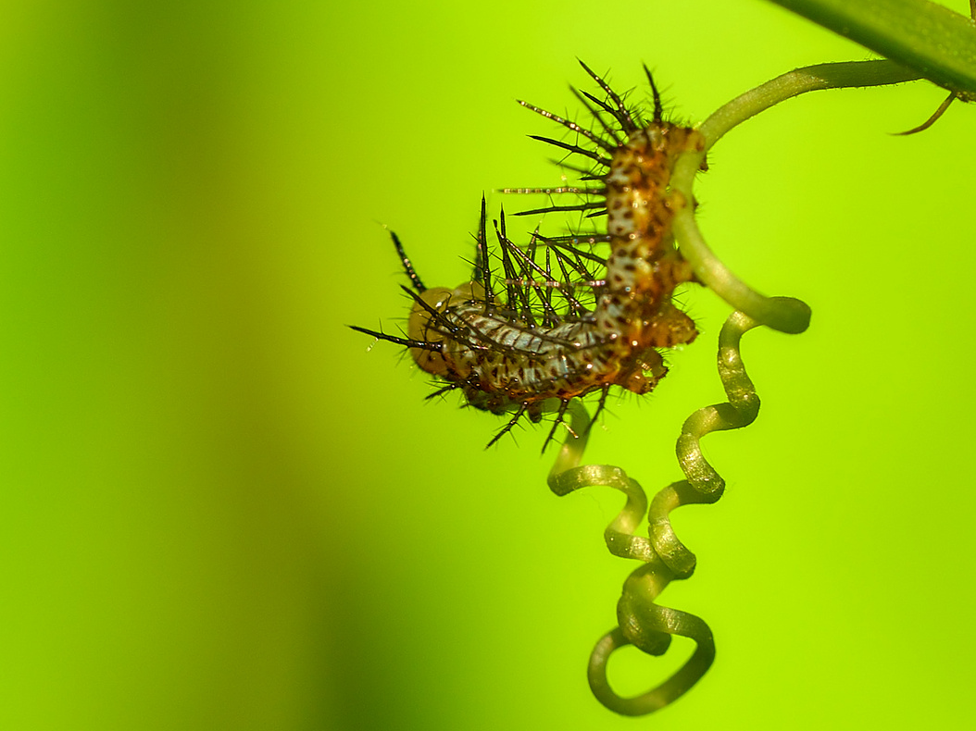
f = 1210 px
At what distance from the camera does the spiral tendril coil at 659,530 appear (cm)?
~6.1 cm
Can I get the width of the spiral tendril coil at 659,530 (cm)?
~0.8 cm
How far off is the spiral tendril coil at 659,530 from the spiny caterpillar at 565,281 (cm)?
~1.5 cm
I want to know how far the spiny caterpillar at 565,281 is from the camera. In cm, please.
~6.8 cm
